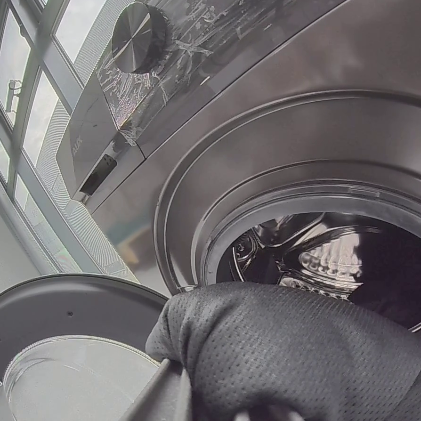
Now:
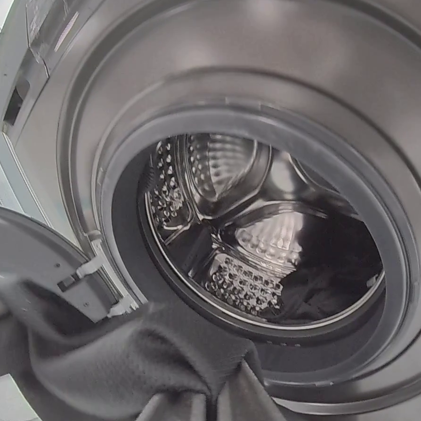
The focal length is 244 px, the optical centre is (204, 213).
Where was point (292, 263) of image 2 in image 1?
[354, 276]
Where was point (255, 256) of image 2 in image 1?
[321, 276]
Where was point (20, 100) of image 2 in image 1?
[104, 174]
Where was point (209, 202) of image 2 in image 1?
[272, 232]
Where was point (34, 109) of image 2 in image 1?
[124, 184]
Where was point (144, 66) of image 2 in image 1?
[258, 154]
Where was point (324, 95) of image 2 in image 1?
out of view
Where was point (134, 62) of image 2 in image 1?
[246, 150]
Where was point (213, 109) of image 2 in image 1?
[332, 195]
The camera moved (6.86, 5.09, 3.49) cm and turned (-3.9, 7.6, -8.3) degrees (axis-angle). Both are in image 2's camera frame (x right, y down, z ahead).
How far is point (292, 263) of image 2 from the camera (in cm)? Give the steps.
In image 1: (354, 276)
Lens distortion: too large to triangulate
Depth by eye ≈ 52.0 cm
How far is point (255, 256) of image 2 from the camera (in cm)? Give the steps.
In image 1: (321, 276)
Lens distortion: too large to triangulate
Depth by eye ≈ 56.3 cm
